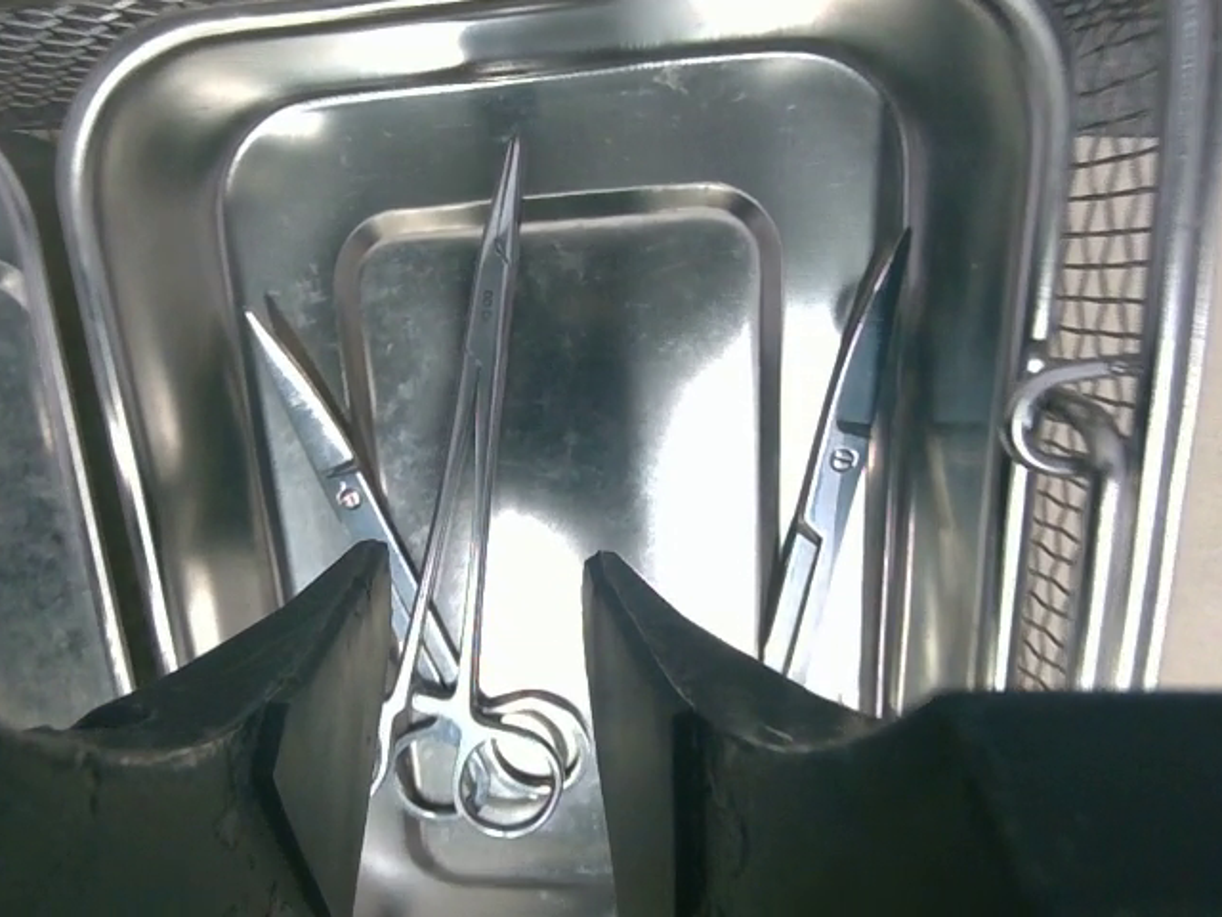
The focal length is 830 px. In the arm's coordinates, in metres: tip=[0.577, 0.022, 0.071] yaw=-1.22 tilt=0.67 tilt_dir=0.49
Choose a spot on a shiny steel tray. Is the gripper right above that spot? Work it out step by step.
Shiny steel tray: at (749, 132)
Spot straight below the gripper: (507, 505)
Error right in the picture: about 0.050 m
Error up in the picture: about 0.081 m
Picture right, in the arm's axes = (cos(yaw), sin(yaw)) = (cos(-1.22), sin(-1.22)) = (0.344, -0.939)
Picture up, in the arm's axes = (-sin(yaw), cos(yaw)) = (0.939, 0.344)
Move = error right * picture right + error up * picture up = 0.050 * (0.344, -0.939) + 0.081 * (0.939, 0.344) = (0.093, -0.019) m
Goal = tip + move = (0.577, 0.022) + (0.093, -0.019) = (0.670, 0.003) m
Length of the move = sqrt(0.093^2 + (-0.019)^2) = 0.095 m
Lined up (within 0.02 m)? 0.095 >= 0.02, so no
